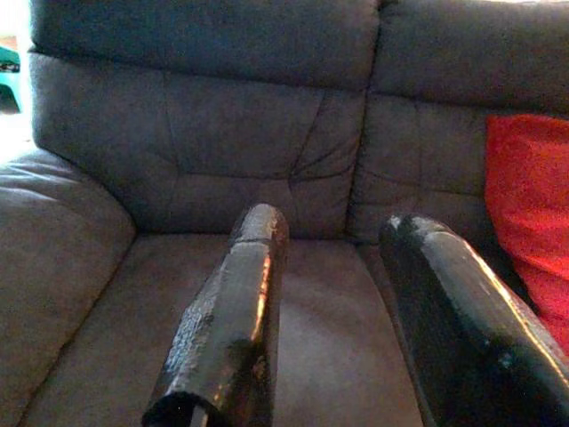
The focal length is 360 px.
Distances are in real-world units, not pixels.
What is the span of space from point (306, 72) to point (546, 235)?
53.1cm

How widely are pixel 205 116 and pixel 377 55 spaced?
0.359m

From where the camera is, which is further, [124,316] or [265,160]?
[265,160]

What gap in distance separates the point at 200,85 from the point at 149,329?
43.9 cm

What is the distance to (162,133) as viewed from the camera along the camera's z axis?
0.667m

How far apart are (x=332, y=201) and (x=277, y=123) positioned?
202 mm

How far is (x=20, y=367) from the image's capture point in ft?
1.300

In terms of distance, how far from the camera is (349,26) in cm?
66.4

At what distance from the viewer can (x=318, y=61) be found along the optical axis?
680 millimetres

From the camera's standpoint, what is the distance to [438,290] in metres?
0.064

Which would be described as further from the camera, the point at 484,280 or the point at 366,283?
the point at 366,283

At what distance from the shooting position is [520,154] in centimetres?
71.8

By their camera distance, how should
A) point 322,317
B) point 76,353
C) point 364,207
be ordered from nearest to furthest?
point 76,353 < point 322,317 < point 364,207

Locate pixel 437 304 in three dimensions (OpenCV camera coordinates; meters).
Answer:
(0.028, 0.017, 0.065)

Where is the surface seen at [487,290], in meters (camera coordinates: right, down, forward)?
(0.035, 0.014, 0.061)

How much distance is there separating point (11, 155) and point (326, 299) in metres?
0.640

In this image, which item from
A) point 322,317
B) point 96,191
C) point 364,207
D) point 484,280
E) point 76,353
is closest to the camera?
point 484,280

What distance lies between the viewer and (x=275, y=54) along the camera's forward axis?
66.2 centimetres

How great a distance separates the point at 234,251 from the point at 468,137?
0.809 meters

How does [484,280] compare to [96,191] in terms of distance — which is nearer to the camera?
[484,280]

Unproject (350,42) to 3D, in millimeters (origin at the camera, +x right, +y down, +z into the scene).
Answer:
(130, -319, 675)

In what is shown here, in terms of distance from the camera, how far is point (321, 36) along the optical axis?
659 mm

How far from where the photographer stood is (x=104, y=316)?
0.518 metres
